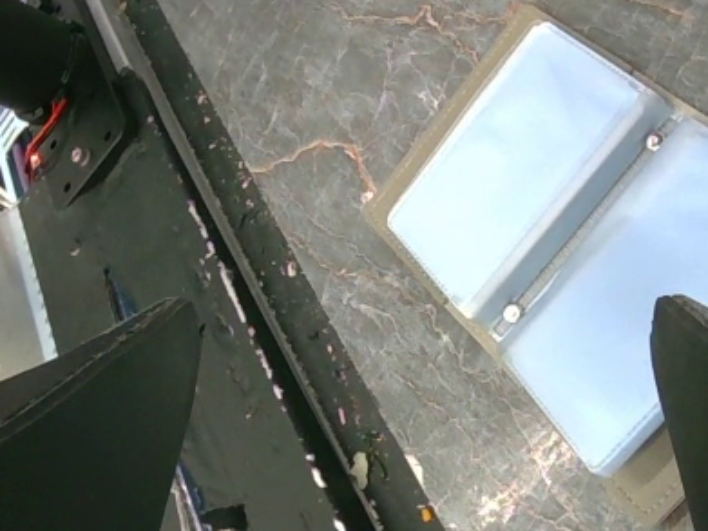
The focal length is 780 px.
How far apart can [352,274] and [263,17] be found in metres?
0.16

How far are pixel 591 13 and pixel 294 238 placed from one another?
0.15 m

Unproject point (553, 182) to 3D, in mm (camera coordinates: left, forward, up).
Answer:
(-66, 251, 27)

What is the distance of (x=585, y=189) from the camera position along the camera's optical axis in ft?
0.80

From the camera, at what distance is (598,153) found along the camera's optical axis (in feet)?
0.80

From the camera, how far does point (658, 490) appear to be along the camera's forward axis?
0.719 feet

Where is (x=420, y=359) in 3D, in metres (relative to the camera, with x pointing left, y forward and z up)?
(-0.025, 0.285, -0.034)

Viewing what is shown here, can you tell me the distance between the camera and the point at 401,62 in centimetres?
32.6

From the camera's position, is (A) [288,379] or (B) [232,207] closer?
(A) [288,379]

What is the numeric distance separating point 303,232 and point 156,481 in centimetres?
21.5

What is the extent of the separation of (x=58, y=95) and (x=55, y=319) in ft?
0.45

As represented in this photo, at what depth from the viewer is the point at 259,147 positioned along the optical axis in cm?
37.2

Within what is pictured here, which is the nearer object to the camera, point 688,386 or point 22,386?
point 22,386

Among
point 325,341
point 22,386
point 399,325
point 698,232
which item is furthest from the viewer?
point 325,341

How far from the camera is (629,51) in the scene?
0.26 meters

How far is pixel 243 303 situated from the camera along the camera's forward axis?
1.162ft

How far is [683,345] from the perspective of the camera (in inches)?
4.98

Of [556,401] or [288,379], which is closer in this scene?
[556,401]

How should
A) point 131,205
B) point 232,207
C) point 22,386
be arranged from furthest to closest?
point 131,205 > point 232,207 > point 22,386

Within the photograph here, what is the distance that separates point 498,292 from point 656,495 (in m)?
0.08

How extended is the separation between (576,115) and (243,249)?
7.04 inches

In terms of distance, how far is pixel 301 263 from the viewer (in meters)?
0.34

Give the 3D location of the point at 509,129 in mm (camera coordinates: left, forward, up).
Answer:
(-55, 268, 48)
